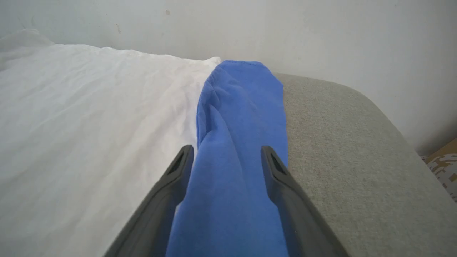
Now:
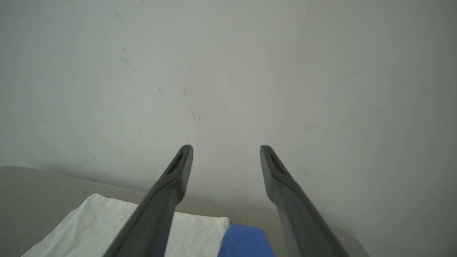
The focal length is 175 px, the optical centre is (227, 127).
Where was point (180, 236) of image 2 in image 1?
[158, 67]
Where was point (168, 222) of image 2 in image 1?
on the gripper
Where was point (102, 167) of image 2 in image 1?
[47, 35]
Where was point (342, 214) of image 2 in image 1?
[343, 81]
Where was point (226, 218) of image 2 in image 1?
[218, 57]
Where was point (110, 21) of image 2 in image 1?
out of view
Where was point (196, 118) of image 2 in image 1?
out of view
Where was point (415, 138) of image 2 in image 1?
out of view
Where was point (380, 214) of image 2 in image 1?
[383, 79]
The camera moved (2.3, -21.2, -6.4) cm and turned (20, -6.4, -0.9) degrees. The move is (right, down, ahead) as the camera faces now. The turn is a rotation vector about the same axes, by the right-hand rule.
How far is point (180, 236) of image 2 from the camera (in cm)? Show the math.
Match in image 1: (158, 67)
Lens distortion: small
Without the rotation = (158, 67) rotated by (-20, 6.4, 0.9) degrees = (183, 130)
Disparity in y = 130 - 236 = -106 px
Pixels from centre = 130 - 127 = 3 px
Depth = (focal length × move down - pixels from centre × move ahead) / disparity = (175 × (-21.2) - 3 × (-6.4)) / (-106) = (-3710 - (-19.2)) / (-106) = -3690.8 / (-106) = 34.8 cm
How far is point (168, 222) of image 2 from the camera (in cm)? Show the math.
Match in image 1: it moves with the camera, so can't triangulate
Depth ≈ 7.0 cm
